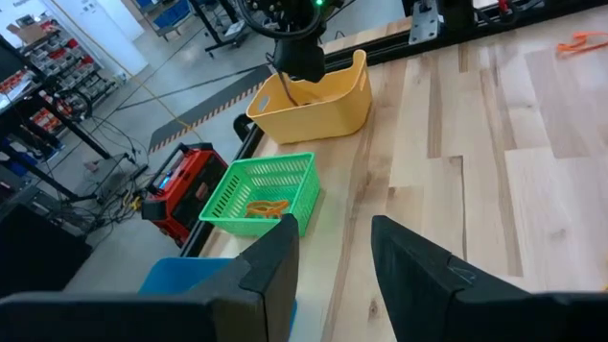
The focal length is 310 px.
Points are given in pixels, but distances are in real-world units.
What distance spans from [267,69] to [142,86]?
9.274 feet

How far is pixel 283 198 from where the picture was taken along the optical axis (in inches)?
18.23

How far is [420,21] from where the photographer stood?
61.1cm

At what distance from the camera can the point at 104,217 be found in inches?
101.22

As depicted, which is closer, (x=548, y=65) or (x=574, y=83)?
(x=574, y=83)

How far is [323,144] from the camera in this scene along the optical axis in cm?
51.5

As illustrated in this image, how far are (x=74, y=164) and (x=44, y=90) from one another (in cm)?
121.9

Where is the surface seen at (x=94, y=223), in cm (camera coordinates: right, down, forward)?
(-171.1, 42.7, 253.1)

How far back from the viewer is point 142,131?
3.621 m

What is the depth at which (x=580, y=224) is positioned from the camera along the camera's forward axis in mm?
269

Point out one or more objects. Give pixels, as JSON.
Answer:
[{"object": "strand", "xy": [285, 86]}]

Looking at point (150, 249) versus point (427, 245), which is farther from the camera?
point (150, 249)

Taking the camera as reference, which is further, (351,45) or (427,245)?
(351,45)

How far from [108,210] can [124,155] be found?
2.162 ft

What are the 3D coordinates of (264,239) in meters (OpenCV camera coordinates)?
(-0.011, 0.019, 0.084)

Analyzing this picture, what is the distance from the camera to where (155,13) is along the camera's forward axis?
18.844ft

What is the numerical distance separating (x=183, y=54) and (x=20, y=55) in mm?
3120

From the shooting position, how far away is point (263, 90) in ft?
1.929
